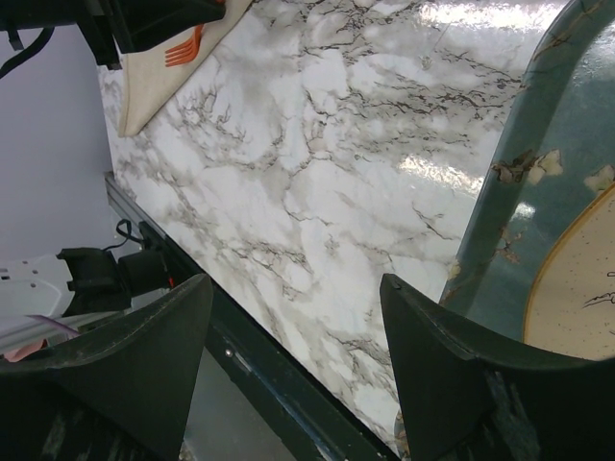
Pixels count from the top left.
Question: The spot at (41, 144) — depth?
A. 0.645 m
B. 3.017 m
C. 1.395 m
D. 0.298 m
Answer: A.

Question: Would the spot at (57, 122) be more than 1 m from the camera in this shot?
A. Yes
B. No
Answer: B.

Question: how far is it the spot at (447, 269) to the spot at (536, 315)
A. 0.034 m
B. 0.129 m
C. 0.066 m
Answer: C.

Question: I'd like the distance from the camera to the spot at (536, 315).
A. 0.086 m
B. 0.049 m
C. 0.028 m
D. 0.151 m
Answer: D.

